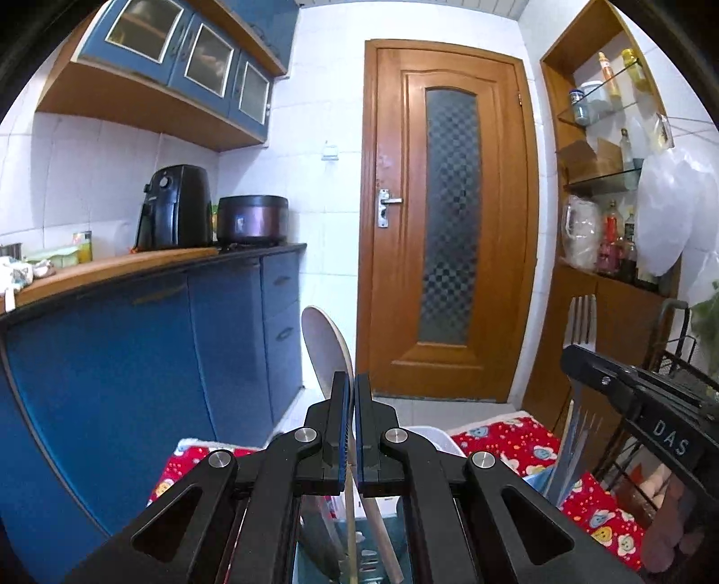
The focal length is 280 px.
Q: Along the viewing direction, how far away is the spot at pixel (x=400, y=331)? No need to be exact. Tell me briefly.
A: 1343 mm or so.
Q: What's the depth to the spot at pixel (x=388, y=170)? No need to be exact. Tell me briefly.
A: Depth: 1156 mm.
Q: Can you tell me which is farther away, the spot at pixel (x=502, y=138) or the spot at pixel (x=435, y=406)? Answer in a sentence.
A: The spot at pixel (x=435, y=406) is farther.
